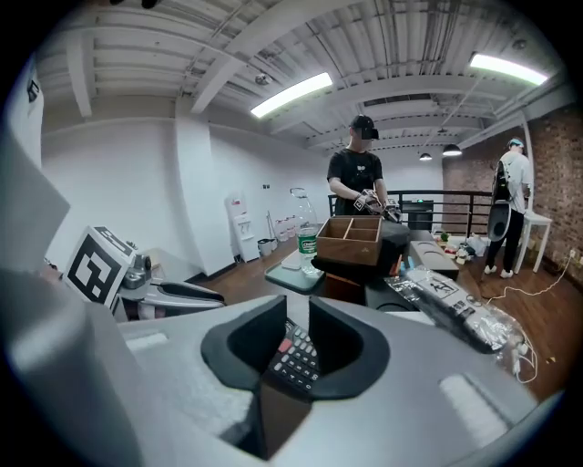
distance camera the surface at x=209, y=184 1.87 m
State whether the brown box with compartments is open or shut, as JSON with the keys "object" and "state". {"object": "brown box with compartments", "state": "open"}
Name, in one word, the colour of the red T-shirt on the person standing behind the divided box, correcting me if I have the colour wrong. Black
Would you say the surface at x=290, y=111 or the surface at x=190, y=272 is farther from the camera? the surface at x=290, y=111
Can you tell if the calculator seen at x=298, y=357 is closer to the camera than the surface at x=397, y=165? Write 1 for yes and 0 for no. 1
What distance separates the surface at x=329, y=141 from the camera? 3.88 m
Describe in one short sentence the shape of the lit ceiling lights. The lit ceiling lights are long, narrow rectangles.
